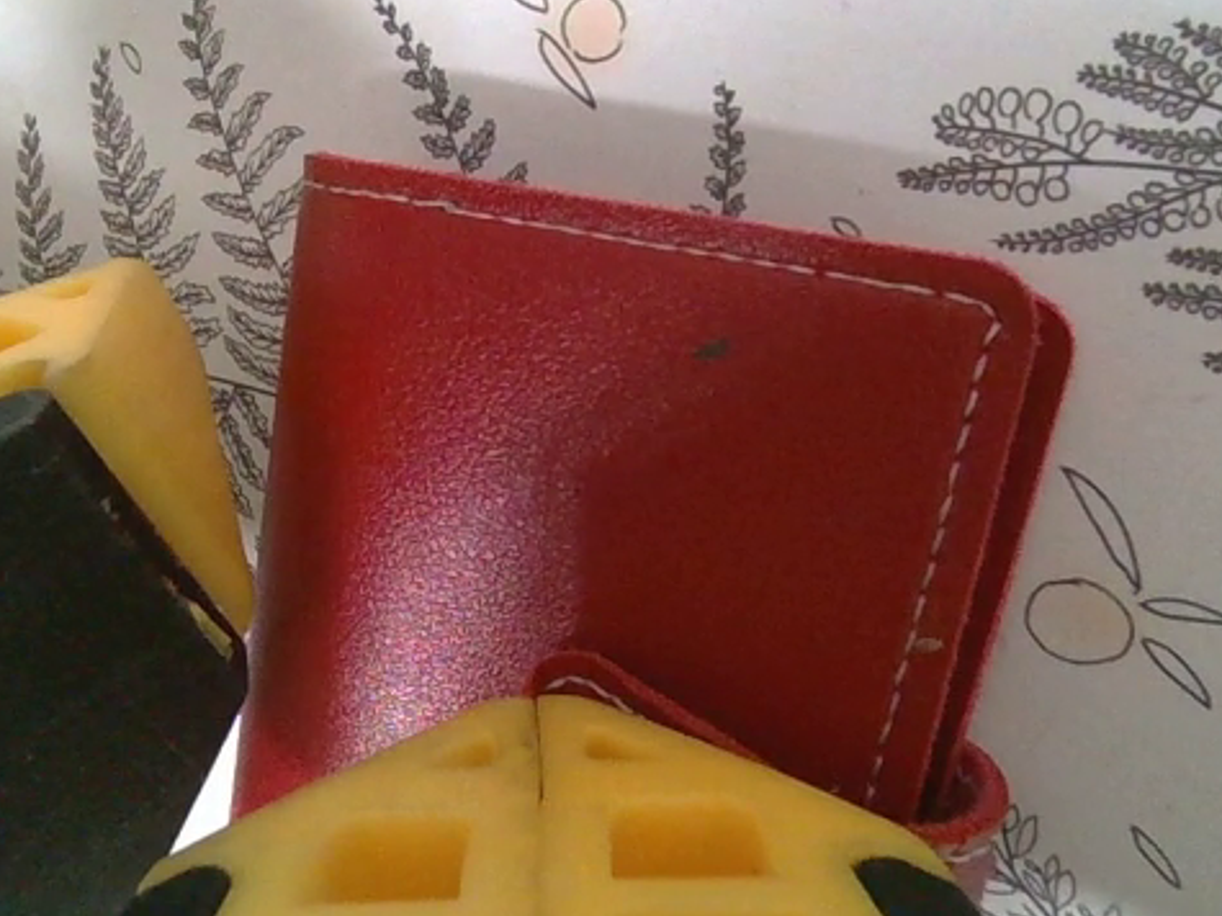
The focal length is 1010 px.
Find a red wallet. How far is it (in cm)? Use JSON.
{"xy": [693, 461], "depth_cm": 8.8}
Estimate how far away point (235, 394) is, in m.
0.133
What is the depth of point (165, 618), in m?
0.085
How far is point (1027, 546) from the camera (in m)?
0.090
